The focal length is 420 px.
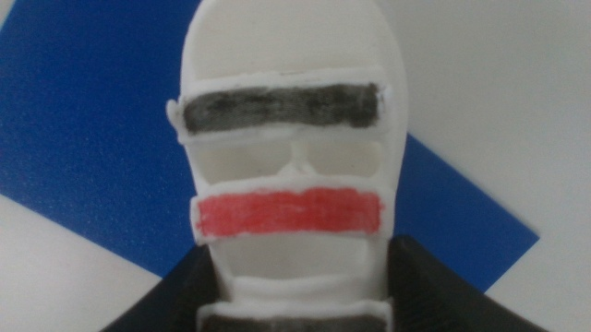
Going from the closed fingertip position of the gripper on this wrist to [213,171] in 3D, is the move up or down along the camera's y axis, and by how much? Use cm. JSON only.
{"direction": "up", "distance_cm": 3.0}

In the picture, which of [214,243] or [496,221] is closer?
[214,243]

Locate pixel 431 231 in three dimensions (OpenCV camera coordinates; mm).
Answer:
(60, 29, 184)

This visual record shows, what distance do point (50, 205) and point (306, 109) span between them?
13.2 cm

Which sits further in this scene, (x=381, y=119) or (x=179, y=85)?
(x=179, y=85)

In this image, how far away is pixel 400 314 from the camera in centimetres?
11.0

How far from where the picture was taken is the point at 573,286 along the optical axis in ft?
0.676

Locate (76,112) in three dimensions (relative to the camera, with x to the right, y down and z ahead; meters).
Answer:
(-0.080, -0.020, 0.154)

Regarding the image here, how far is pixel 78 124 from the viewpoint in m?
0.156

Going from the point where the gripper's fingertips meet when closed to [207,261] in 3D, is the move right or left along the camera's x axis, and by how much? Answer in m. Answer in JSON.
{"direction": "left", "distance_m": 0.026}

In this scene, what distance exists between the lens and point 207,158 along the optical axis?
0.087 m

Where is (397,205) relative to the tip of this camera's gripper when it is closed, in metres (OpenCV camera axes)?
(0.040, -0.015, 0.058)

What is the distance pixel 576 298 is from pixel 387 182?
0.124 meters

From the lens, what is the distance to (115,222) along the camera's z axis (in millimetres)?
170

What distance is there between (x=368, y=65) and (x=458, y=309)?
0.050 metres

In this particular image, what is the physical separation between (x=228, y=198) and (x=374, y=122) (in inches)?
1.26

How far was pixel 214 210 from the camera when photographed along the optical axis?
8.4cm

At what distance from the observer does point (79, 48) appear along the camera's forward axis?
0.482 ft

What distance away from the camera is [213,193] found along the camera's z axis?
0.085 m

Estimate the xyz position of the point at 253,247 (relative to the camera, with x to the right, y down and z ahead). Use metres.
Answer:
(-0.008, 0.016, 0.083)

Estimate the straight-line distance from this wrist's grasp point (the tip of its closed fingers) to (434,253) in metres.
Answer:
0.089

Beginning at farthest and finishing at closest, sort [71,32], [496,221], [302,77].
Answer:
[496,221], [71,32], [302,77]

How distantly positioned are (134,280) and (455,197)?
143 mm

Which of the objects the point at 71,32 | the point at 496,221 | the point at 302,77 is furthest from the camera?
the point at 496,221

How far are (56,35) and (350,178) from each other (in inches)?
4.74

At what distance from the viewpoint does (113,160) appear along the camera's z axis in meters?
0.162
